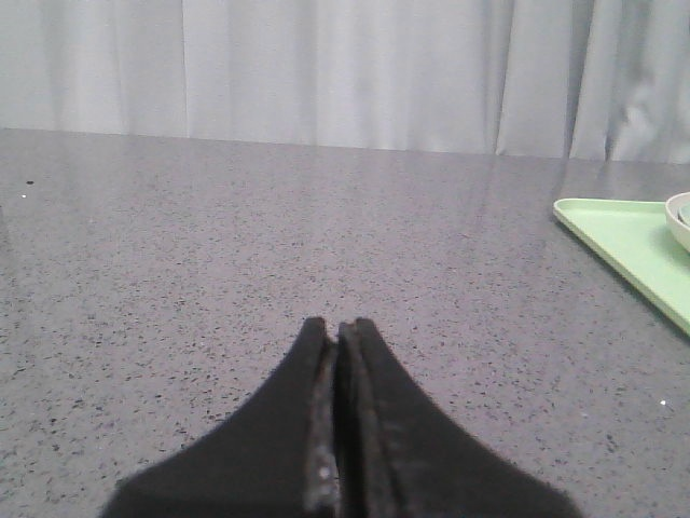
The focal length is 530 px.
Please tell me whether point <179, 270> or point <180, 52> is farther from the camera.
point <180, 52>
How far away does point <182, 278> sit from the point where this was shot?
353 mm
How far do you reckon point <667, 349> is from point <180, 52>?
651 mm
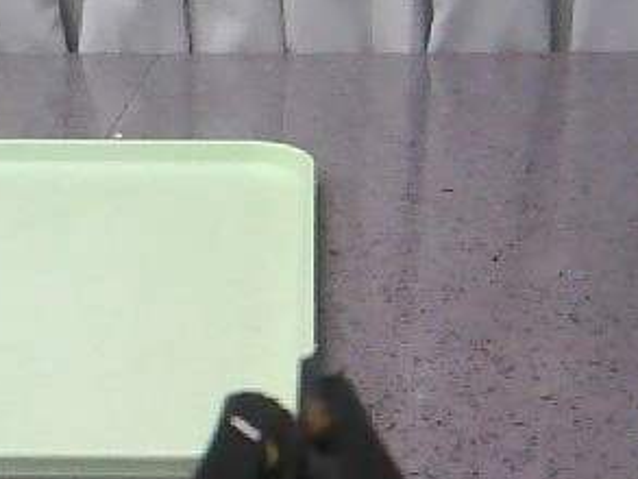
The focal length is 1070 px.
Please tell me whether point <449, 199> or point <399, 53> is farther from the camera.
point <399, 53>
How far away does point <101, 31> sit from the point where this was shot?
747 mm
How far do you reckon point <508, 210> is from point <101, 31>?
388 mm
